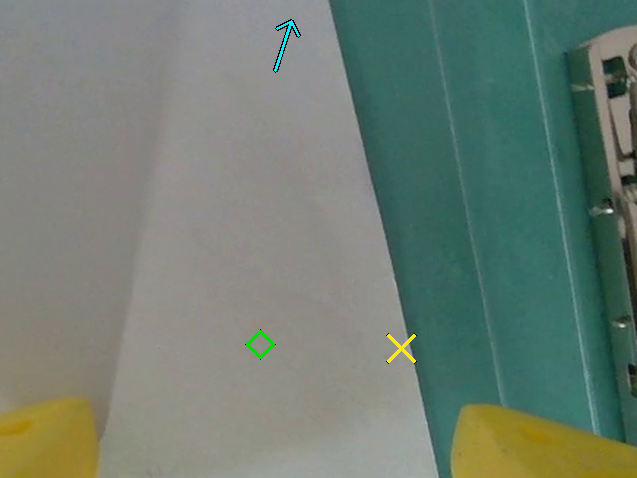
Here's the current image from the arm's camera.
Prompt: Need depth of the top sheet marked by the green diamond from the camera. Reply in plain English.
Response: The z-distance from the camera to the top sheet marked by the green diamond is 98 millimetres.

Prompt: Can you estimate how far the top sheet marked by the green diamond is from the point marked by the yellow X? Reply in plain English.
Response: As the crow flies, the point marked by the yellow X to the top sheet marked by the green diamond is 28 millimetres.

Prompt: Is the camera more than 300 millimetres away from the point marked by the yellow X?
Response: no

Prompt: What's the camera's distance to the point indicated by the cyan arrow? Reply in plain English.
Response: Relative to the camera, the point indicated by the cyan arrow sits at a depth of 96 millimetres.

